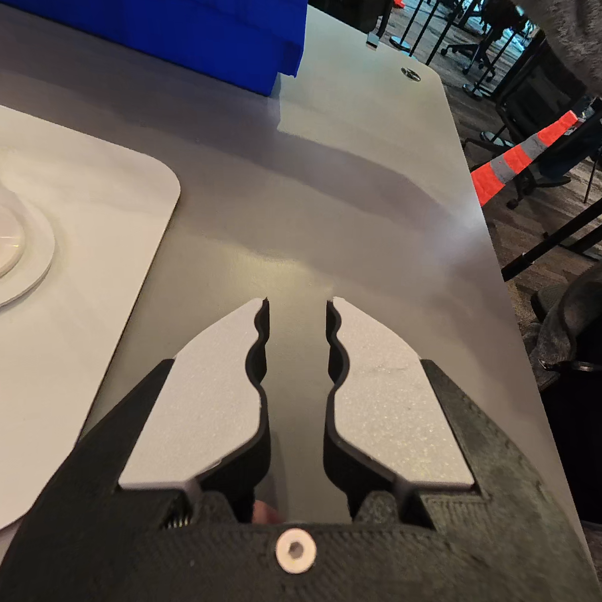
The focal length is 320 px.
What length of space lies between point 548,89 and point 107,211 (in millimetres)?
2697

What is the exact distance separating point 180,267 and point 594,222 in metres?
3.68

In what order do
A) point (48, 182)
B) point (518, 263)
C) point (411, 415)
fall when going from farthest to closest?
point (518, 263) > point (48, 182) > point (411, 415)

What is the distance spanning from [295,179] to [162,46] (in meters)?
0.17

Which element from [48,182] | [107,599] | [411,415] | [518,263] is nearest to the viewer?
[107,599]

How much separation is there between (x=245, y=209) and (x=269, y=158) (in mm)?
72

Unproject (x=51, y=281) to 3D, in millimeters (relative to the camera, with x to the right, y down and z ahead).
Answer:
(-124, -8, 160)

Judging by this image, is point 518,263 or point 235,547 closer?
point 235,547

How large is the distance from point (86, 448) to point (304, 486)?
113mm

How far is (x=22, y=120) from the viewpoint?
8.35 inches

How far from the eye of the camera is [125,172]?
21.8 centimetres

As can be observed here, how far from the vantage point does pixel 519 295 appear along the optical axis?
5.923ft

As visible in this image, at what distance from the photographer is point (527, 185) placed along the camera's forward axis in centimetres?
243.9

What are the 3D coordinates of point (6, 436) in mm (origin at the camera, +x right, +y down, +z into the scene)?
(-115, 53, 120)

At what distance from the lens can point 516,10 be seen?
12.211 feet

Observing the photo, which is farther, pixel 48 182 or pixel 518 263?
pixel 518 263

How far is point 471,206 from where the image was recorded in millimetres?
370

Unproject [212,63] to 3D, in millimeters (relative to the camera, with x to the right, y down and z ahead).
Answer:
(-82, -216, 317)

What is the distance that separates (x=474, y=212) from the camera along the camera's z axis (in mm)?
365

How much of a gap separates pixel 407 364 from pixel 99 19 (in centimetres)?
37.4

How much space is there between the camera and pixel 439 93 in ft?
1.78

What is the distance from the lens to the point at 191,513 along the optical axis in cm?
6.1
